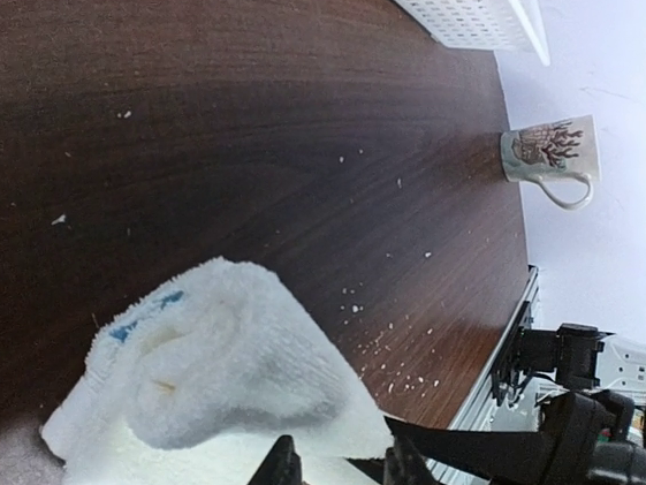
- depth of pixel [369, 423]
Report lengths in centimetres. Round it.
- ~12 centimetres
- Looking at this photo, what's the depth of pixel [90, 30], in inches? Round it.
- ~5 inches
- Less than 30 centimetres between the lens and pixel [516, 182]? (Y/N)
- N
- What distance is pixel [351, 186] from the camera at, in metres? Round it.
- ~0.24 metres
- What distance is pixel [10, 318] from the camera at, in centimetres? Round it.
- ~10 centimetres
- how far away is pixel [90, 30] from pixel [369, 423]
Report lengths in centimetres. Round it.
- ~18 centimetres
